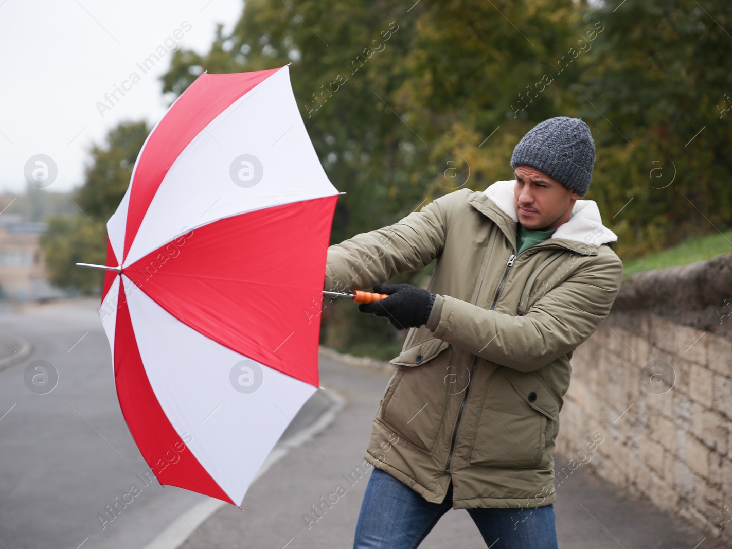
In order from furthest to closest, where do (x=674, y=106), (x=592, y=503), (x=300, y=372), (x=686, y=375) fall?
(x=674, y=106) > (x=592, y=503) > (x=686, y=375) > (x=300, y=372)

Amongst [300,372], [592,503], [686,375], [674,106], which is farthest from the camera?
[674,106]

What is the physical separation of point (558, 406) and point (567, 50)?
43.2 ft

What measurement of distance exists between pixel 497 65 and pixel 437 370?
44.0ft

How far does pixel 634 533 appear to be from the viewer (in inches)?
197

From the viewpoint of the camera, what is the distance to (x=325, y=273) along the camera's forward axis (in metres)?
2.12

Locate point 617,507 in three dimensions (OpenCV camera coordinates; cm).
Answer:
(199, 185, 564)

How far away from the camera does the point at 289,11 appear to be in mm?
19238

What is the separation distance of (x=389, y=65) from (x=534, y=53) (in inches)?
249

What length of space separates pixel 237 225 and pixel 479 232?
826 mm

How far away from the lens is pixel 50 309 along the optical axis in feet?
197

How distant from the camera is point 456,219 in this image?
244 cm

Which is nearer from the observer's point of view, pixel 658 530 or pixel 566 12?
pixel 658 530

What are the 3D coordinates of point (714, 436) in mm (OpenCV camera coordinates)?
(2201, 1022, 4505)

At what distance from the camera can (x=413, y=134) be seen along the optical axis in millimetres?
19254

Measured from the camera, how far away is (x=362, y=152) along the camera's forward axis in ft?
82.2

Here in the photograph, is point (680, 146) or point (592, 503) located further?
point (680, 146)

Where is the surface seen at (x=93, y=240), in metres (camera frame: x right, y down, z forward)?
(-25.43, -3.17, 65.24)

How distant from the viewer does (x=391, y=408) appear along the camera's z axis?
7.95 ft

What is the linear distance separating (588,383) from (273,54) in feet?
72.6

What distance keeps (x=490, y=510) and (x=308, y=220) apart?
3.68ft

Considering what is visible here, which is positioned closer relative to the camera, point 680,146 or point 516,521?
point 516,521

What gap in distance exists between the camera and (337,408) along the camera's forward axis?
38.3 feet
